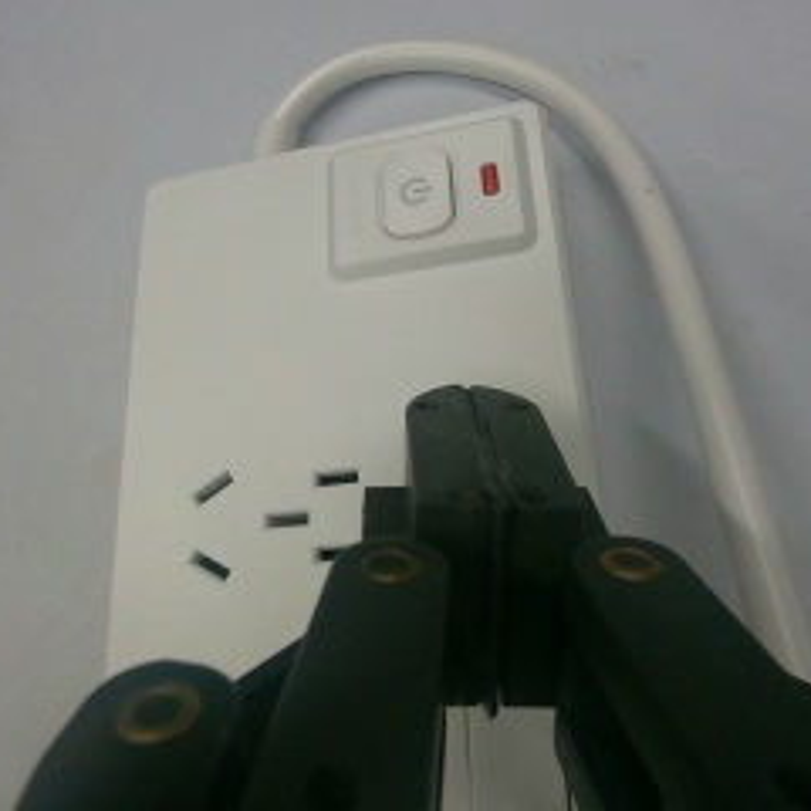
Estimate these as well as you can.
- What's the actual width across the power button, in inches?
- 0.5 inches
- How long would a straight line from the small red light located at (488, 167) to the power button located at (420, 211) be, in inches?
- 0.6 inches
